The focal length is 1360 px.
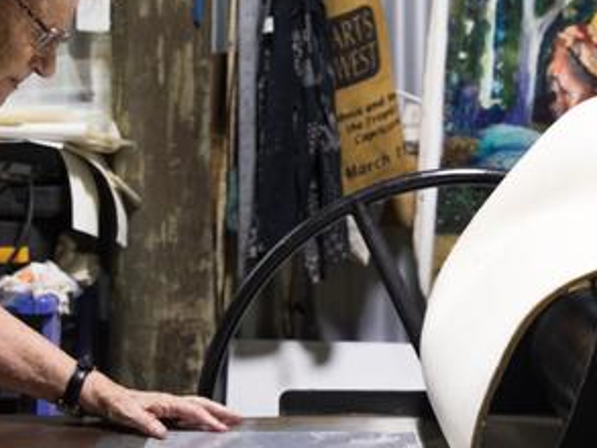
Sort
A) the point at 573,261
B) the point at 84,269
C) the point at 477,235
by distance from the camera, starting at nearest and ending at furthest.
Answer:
the point at 573,261 → the point at 477,235 → the point at 84,269

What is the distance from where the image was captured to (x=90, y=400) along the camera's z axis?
5.58ft

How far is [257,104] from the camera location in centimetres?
303

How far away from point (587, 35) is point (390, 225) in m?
0.61

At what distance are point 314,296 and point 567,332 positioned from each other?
73.5 inches

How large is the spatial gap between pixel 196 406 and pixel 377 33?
5.01ft

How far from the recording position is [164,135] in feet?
9.76

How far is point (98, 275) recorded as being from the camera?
118 inches

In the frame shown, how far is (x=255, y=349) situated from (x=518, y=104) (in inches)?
32.3

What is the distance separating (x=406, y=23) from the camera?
316cm

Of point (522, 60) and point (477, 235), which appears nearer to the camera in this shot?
point (477, 235)

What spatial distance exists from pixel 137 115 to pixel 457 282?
1598 mm

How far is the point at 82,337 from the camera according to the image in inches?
116

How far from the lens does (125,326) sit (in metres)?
2.99

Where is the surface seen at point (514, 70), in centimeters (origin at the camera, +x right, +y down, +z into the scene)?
(48, -34, 306)

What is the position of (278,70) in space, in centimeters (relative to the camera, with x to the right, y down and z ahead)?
(-4, -34, 297)

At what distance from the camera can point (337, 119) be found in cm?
305

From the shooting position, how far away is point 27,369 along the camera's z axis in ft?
5.71

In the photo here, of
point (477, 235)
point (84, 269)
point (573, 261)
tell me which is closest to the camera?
point (573, 261)

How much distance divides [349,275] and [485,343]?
76.3 inches

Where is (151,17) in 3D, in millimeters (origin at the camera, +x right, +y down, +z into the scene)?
(-320, -451, 2942)

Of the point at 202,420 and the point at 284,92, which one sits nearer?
the point at 202,420

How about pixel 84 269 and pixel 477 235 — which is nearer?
pixel 477 235
